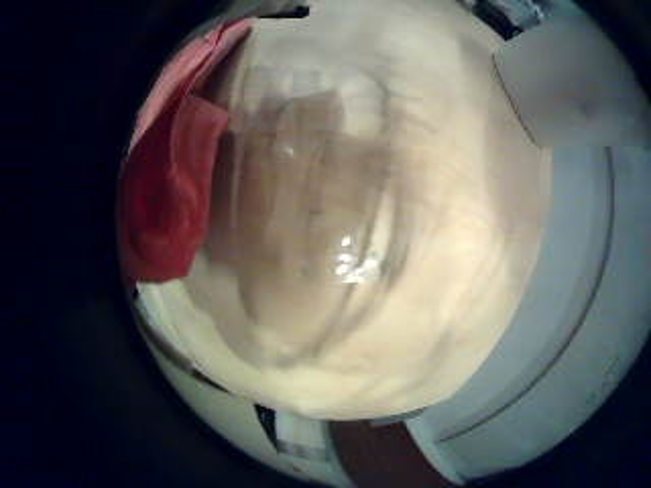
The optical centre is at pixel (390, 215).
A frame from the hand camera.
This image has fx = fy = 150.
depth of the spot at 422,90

Around 9 centimeters.

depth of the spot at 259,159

Around 7 centimeters.

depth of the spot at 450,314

Around 13 centimeters.

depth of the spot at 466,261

Around 12 centimeters.

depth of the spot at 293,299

Around 8 centimeters.

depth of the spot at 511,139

Around 13 centimeters.

